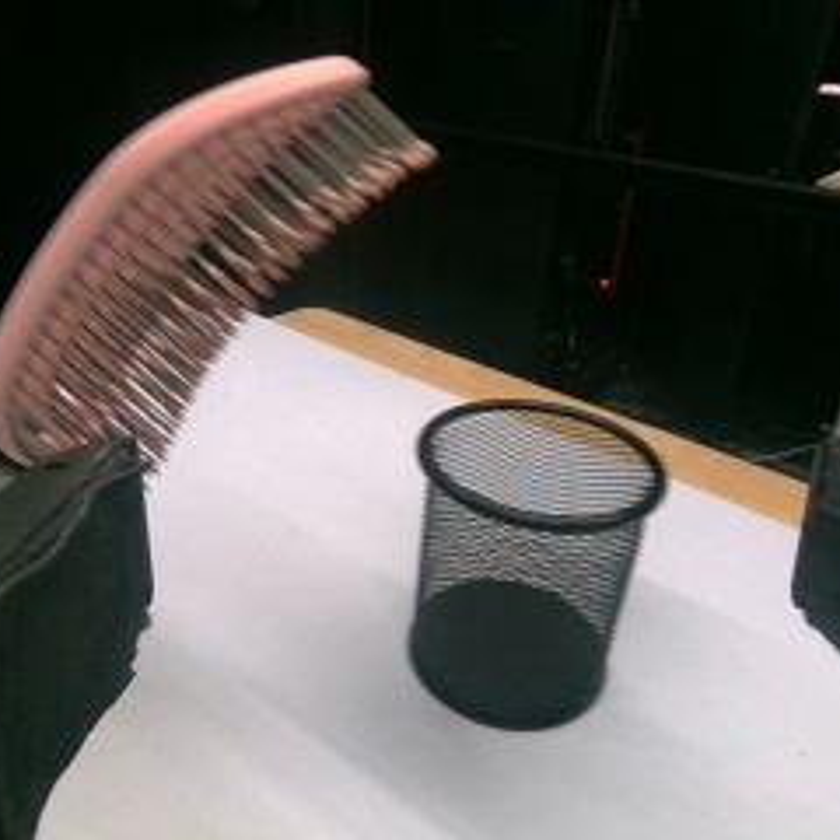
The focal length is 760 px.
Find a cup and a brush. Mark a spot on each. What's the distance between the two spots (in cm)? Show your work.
Cup: at (547, 481), depth ≈ 30.5 cm
Brush: at (197, 218), depth ≈ 14.5 cm
Difference in the image plane ≈ 11.6 cm
Depth difference = 30.5 − 14.5 = 16.0 cm
Straight-line distance = √(difference in the image plane² + depth difference²) = √(11.6² + 16.0²) = 19.8 cm
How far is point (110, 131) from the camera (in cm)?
122.2
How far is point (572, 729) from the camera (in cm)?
29.0
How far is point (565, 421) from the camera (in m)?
0.31
